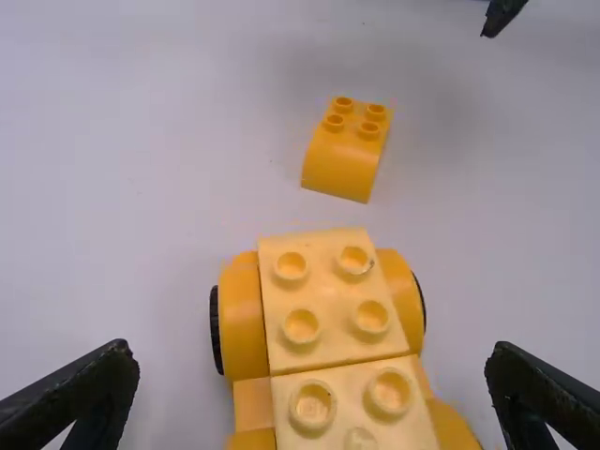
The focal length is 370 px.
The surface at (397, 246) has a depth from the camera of 6.0 in.
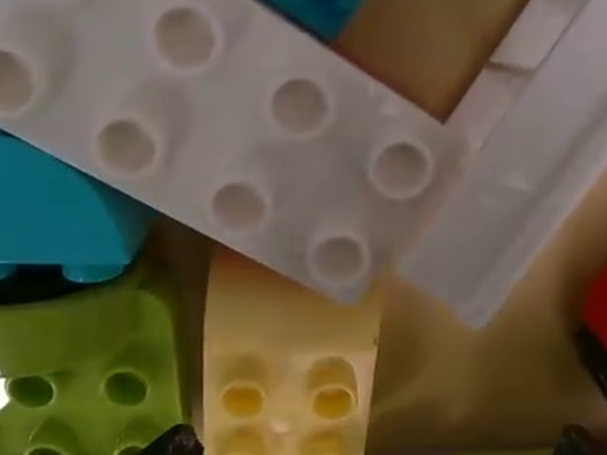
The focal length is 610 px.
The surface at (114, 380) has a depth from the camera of 4.5 in.
